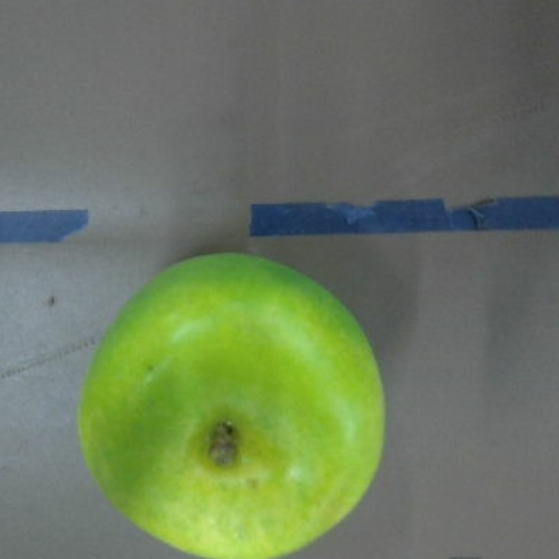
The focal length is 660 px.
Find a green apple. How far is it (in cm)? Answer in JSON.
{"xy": [233, 414], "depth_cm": 15.9}
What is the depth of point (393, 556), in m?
0.235
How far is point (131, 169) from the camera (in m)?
0.202
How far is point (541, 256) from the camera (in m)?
0.205
